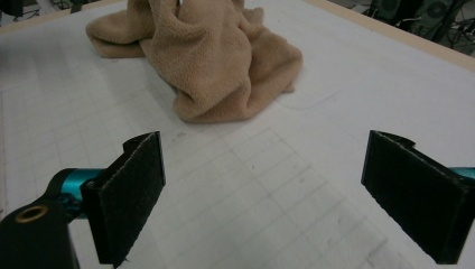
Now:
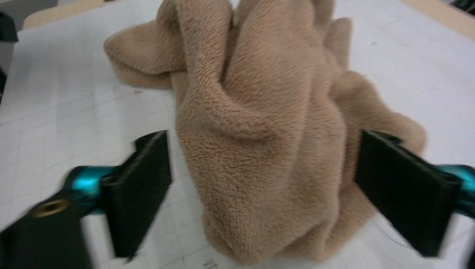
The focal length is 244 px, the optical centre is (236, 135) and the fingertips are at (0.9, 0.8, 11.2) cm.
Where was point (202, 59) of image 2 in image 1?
[163, 5]
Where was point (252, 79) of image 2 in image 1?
[192, 13]
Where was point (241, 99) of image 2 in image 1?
[186, 25]
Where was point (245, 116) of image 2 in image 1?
[190, 26]
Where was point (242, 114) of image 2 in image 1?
[188, 26]
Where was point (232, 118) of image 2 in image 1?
[183, 28]
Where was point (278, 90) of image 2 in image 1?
[205, 16]
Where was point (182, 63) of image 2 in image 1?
[148, 31]
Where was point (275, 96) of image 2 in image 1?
[203, 21]
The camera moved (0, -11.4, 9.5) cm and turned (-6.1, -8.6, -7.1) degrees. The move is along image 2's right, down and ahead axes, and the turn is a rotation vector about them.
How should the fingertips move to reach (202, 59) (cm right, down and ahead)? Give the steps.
Same point in image 1: (163, 5)
Lens distortion: small
Corrected for the turn = (163, 5) rotated by (6.1, 8.6, 7.1) degrees = (217, -32)
Shift in y = -32 - 59 = -91 px
Pixels from centre = -32 - 135 = -167 px
Depth = (focal length × move down - pixels from centre × move ahead) / shift = (244 × (-11.4) - (-167) × 9.5) / (-91) = (-2781.6 - (-1586.5)) / (-91) = -1195.1 / (-91) = 13.1 cm
Right of the camera = (x - centre x) × depth / focal length = (202 - 236) × 13.1 / 244 = -1.8 cm
Down from the camera = (y - centre y) × depth / focal length = (59 - 135) × 13.1 / 244 = -4.1 cm
Offset = (right, down, depth) - fingertips = (-1.8, -4.1, 13.1) - (0.9, 0.8, 11.2) = (-2.7, -4.9, 1.9) cm
Between the fingers? no
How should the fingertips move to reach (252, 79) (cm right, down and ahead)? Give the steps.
Same point in image 1: (192, 13)
Lens distortion: small
Corrected for the turn = (192, 13) rotated by (6.1, 8.6, 7.1) degrees = (245, -22)
Shift in y = -22 - 79 = -101 px
Pixels from centre = -22 - 135 = -157 px
Depth = (focal length × move down - pixels from centre × move ahead) / shift = (244 × (-11.4) - (-157) × 9.5) / (-101) = (-2781.6 - (-1491.5)) / (-101) = -1290.1 / (-101) = 12.8 cm
Right of the camera = (x - centre x) × depth / focal length = (252 - 236) × 12.8 / 244 = 0.8 cm
Down from the camera = (y - centre y) × depth / focal length = (79 - 135) × 12.8 / 244 = -2.9 cm
Offset = (right, down, depth) - fingertips = (0.8, -2.9, 12.8) - (0.9, 0.8, 11.2) = (-0.1, -3.7, 1.6) cm
Between the fingers? no
